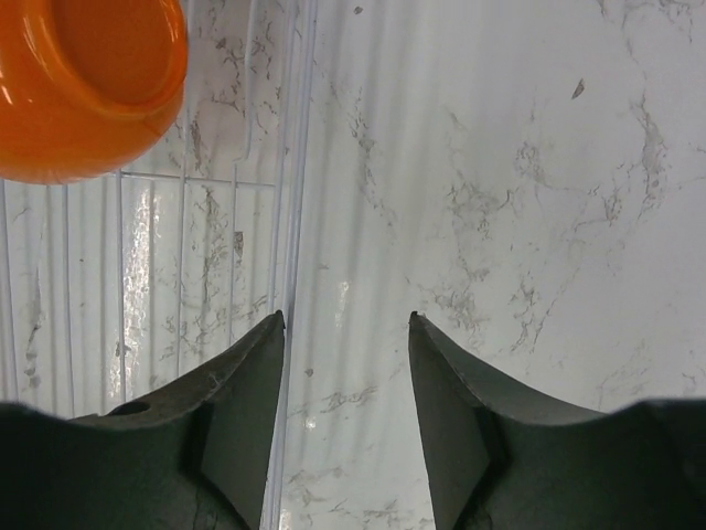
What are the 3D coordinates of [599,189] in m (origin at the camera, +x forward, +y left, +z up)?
(0.277, -0.161, 0.050)

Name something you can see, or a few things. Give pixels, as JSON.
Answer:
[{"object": "orange bowl", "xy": [88, 77]}]

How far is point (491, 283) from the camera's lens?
11.13 inches

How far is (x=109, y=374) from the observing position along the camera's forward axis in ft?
0.892

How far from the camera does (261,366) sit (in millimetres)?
112

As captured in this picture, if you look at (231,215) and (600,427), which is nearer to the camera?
(600,427)

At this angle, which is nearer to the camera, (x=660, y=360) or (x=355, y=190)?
(x=355, y=190)

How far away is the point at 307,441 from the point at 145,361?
0.388ft

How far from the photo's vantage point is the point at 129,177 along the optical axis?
251 millimetres

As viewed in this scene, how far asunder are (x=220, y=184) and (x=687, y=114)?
29.8 cm

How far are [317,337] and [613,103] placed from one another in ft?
0.783

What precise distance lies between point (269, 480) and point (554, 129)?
0.977ft

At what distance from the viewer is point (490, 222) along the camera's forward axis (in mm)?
275

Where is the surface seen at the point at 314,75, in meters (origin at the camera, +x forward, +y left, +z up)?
(0.249, 0.021, 0.110)

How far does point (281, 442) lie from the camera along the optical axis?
0.291m

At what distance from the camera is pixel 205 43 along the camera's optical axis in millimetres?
241

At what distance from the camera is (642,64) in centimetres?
26.5

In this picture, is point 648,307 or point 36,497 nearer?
point 36,497
